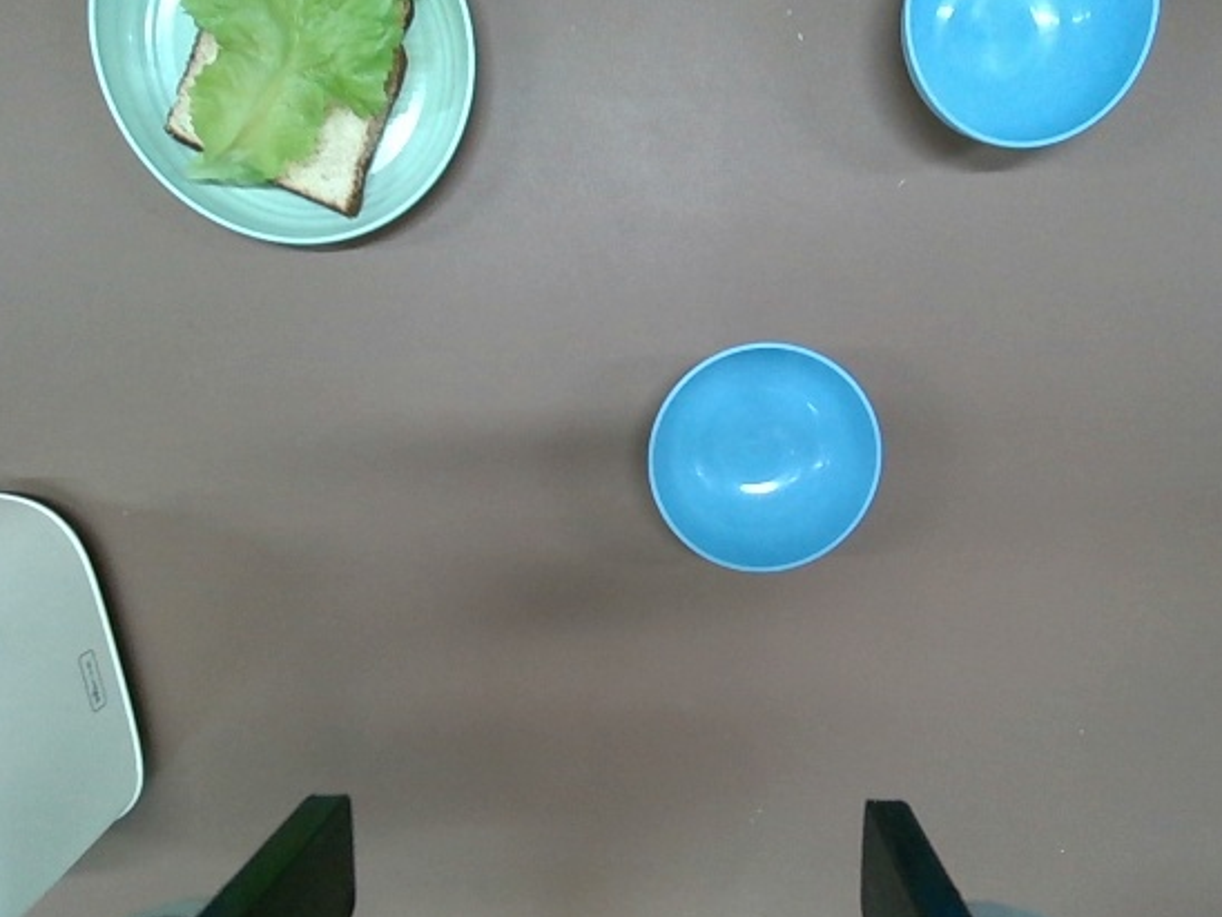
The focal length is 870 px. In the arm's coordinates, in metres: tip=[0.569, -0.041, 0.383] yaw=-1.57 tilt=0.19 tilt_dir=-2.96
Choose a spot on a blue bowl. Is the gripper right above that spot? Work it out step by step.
Blue bowl: pixel (763, 458)
Spot straight below the gripper: (626, 420)
Gap right in the picture: about 0.084 m
Gap up in the picture: about -0.025 m
Picture right, in the arm's axes = (cos(yaw), sin(yaw)) = (cos(-1.57), sin(-1.57)) = (0.001, -1.000)
Picture up, in the arm's axes = (-sin(yaw), cos(yaw)) = (1.000, 0.001)
Move = gap right * picture right + gap up * picture up = 0.084 * (0.001, -1.000) + (-0.025) * (1.000, 0.001) = (-0.025, -0.084) m
Goal = tip + move = (0.569, -0.041) + (-0.025, -0.084) = (0.544, -0.125) m
Length of the move = sqrt((-0.025)^2 + (-0.084)^2) = 0.088 m
Lined up (within 0.02 m)? 0.088 >= 0.02, so no
